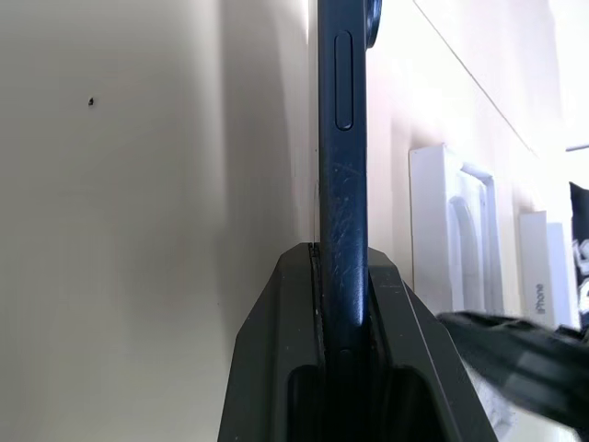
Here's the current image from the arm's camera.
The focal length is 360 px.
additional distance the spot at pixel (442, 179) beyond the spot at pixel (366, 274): 125 millimeters
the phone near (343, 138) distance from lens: 68 millimeters
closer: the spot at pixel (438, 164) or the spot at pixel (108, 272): the spot at pixel (108, 272)
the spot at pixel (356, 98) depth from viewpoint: 70 millimeters
